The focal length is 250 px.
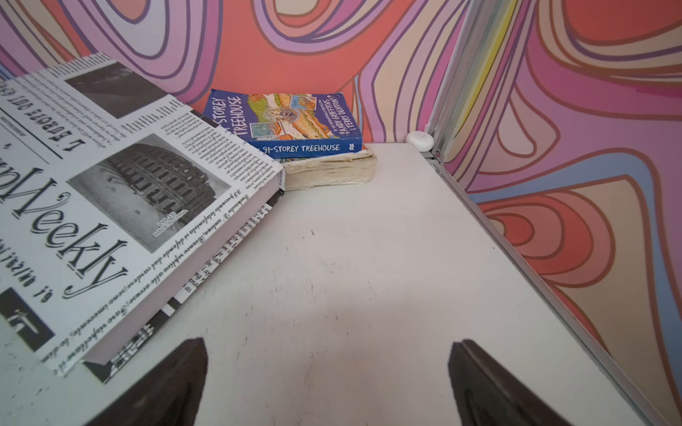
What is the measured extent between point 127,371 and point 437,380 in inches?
8.22

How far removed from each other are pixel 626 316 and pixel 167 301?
412 millimetres

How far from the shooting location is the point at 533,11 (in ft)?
1.055

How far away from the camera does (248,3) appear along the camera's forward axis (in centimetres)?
31.9

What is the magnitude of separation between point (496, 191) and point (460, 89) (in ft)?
0.560

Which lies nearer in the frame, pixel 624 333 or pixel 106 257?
pixel 106 257

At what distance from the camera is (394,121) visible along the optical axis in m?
0.465

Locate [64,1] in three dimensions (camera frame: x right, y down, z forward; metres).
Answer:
(-0.321, -0.229, 0.280)

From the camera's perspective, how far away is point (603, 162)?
0.861ft

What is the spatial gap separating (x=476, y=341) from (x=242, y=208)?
0.215 meters

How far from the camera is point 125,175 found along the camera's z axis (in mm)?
193

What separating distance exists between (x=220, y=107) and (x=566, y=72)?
420mm

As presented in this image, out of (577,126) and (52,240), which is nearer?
(52,240)

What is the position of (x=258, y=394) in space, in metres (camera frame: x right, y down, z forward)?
(-0.054, 0.109, 0.162)

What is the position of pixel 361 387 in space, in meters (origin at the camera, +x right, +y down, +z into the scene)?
(0.014, 0.110, 0.174)

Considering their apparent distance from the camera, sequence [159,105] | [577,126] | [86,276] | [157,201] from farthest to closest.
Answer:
[577,126] → [159,105] → [157,201] → [86,276]

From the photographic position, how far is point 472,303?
232 millimetres

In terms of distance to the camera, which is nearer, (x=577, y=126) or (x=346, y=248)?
(x=346, y=248)

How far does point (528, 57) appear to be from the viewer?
0.332 m

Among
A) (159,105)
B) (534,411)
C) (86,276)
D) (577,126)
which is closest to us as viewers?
(534,411)

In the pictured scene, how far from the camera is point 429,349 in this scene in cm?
19.7

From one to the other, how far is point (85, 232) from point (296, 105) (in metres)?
0.282

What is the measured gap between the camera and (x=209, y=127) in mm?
240
